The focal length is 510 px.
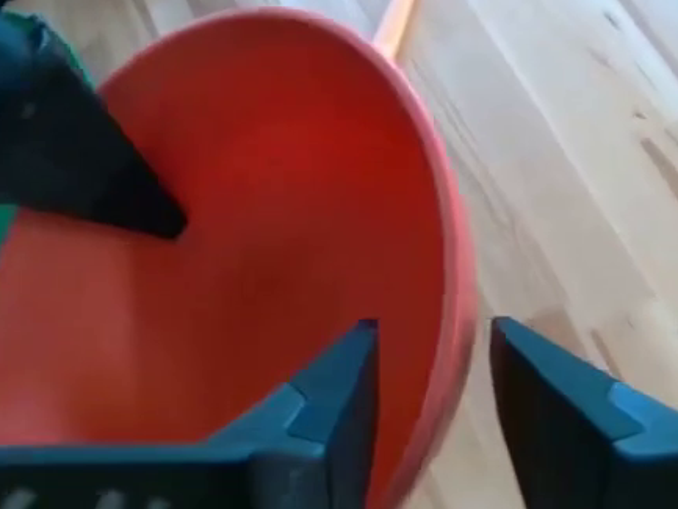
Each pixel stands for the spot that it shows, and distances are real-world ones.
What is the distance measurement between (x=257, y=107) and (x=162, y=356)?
3.65 inches

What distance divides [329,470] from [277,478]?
0.063 ft

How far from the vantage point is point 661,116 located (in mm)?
310

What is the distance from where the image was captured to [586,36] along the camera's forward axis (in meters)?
0.34

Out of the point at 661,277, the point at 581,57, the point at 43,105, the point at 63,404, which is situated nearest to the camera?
the point at 43,105

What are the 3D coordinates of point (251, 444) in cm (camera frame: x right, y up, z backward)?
(-1.0, -2.1, -5.8)

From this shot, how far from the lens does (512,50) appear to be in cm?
34.8

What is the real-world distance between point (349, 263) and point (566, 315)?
19.4cm

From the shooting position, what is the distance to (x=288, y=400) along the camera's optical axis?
0.228 feet

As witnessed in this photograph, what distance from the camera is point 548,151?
32.5cm

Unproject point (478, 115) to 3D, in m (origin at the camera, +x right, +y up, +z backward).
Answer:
(0.097, 0.097, -0.344)

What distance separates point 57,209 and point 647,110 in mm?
334

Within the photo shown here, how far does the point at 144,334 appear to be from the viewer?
18.8cm

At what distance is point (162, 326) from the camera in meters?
0.19

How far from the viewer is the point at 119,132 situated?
0.17 meters

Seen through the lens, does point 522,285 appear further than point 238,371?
Yes

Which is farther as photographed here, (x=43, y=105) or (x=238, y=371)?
(x=238, y=371)

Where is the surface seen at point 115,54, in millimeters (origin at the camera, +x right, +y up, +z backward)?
(-185, 167, -443)

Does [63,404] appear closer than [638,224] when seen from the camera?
Yes

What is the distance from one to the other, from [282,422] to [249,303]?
12.4 centimetres

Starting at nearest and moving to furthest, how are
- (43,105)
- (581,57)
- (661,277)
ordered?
(43,105) → (661,277) → (581,57)

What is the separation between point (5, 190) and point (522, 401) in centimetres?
15.0

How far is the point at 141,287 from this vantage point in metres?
0.19
